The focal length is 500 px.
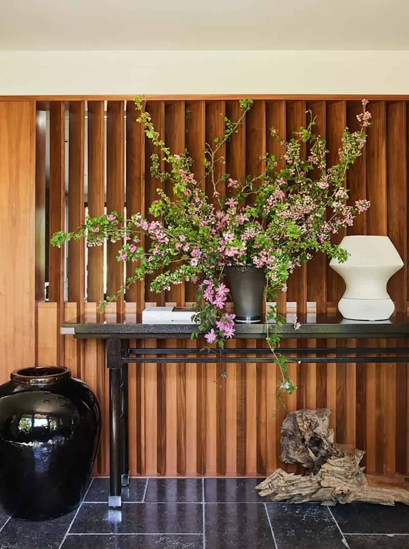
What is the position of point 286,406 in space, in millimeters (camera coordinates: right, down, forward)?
(524, 848, 3186)

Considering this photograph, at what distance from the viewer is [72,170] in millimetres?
3244

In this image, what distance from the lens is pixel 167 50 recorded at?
10.3 feet

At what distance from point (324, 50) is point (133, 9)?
4.10 feet

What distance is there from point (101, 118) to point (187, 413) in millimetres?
1981

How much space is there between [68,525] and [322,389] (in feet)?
5.58

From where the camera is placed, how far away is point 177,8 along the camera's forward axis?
2631 millimetres

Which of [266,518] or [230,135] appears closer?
[266,518]

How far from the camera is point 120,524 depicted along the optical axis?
259 cm

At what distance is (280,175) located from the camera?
9.78 feet

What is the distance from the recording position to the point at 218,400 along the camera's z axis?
10.5 feet

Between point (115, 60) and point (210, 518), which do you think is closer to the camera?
point (210, 518)

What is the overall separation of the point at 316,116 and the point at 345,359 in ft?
5.05

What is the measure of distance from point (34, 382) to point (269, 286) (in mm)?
1360

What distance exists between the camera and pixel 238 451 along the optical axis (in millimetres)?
3207

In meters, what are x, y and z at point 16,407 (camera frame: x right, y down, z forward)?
(-0.96, 0.68, 2.53)

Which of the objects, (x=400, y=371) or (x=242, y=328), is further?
(x=400, y=371)

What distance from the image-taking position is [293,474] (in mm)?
2947

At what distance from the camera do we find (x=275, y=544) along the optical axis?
94.5 inches

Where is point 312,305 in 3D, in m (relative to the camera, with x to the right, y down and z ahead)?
(0.69, 0.20, 3.20)

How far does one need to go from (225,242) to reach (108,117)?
1365mm
